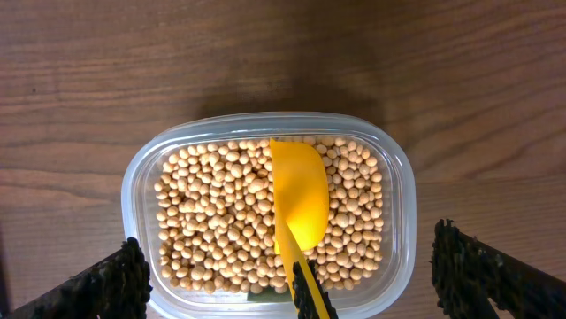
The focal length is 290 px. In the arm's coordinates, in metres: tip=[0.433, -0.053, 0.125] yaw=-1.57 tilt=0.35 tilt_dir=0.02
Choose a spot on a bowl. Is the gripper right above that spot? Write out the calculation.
Bowl: pixel (360, 302)
Going straight down, the gripper lands at: (281, 222)
Gap right in the image ≈ 0.046 m
Gap up in the image ≈ -0.054 m
Image right, in the arm's axes = (cos(yaw), sin(yaw)) = (cos(-1.57), sin(-1.57)) = (0.001, -1.000)
Image up, in the arm's axes = (-sin(yaw), cos(yaw)) = (1.000, 0.001)
Move = gap right * image right + gap up * image up = 0.046 * (0.001, -1.000) + (-0.054) * (1.000, 0.001) = (-0.054, -0.046) m
Goal = tip + move = (0.433, -0.053) + (-0.054, -0.046) = (0.379, -0.099) m
Length of the move = sqrt((-0.054)^2 + (-0.046)^2) = 0.071 m
Lined up (within 0.02 m)? 0.071 >= 0.02, so no
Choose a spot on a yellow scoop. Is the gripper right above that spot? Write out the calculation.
Yellow scoop: pixel (299, 172)
Going straight down, the gripper lands at: (281, 222)
Gap right in the image ≈ 0.009 m
Gap up in the image ≈ 0.023 m
Image right, in the arm's axes = (cos(yaw), sin(yaw)) = (cos(-1.57), sin(-1.57)) = (0.001, -1.000)
Image up, in the arm's axes = (-sin(yaw), cos(yaw)) = (1.000, 0.001)
Move = gap right * image right + gap up * image up = 0.009 * (0.001, -1.000) + 0.023 * (1.000, 0.001) = (0.023, -0.009) m
Goal = tip + move = (0.433, -0.053) + (0.023, -0.009) = (0.456, -0.062) m
Length of the move = sqrt(0.023^2 + (-0.009)^2) = 0.025 m
Lined up (within 0.02 m)? 0.025 >= 0.02, so no
